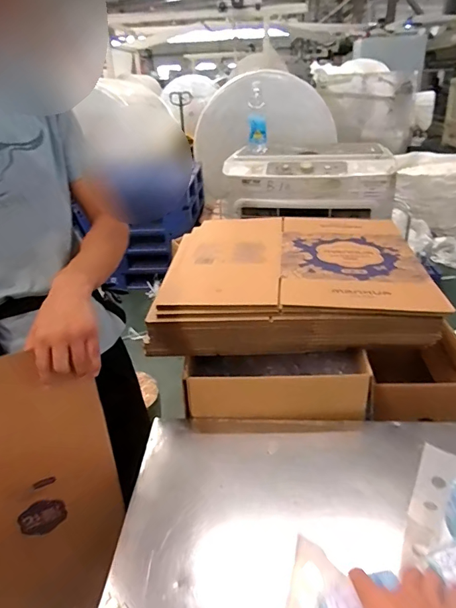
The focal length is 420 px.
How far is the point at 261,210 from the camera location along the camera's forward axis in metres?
1.548

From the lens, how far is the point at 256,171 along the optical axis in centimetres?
151.8

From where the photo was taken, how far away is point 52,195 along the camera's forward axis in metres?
0.721

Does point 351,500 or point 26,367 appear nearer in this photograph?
point 26,367

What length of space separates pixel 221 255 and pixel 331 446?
566 millimetres

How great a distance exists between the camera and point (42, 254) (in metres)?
0.742

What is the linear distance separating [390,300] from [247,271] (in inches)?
13.01

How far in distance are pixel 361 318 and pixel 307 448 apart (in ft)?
0.895

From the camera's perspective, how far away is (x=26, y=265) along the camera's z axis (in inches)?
29.01

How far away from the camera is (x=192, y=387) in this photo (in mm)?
834

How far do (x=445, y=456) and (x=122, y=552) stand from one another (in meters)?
0.483

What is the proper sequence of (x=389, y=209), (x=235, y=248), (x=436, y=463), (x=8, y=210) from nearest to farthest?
(x=436, y=463) → (x=8, y=210) → (x=235, y=248) → (x=389, y=209)

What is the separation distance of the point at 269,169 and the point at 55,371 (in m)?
1.158

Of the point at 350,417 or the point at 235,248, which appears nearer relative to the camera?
the point at 350,417

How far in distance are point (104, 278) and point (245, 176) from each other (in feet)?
3.159

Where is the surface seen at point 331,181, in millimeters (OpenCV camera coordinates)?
(350, -418, 1440)

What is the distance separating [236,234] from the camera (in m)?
1.247

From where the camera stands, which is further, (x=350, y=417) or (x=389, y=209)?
(x=389, y=209)

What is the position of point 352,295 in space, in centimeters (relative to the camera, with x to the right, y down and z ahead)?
(26.7, -1.9, 90.6)

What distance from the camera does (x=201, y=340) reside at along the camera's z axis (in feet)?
2.915

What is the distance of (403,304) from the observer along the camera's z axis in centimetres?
85.9

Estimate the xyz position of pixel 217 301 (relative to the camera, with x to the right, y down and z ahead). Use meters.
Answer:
(-0.022, -0.006, 0.912)

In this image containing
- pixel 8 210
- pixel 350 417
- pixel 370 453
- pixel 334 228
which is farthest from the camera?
pixel 334 228
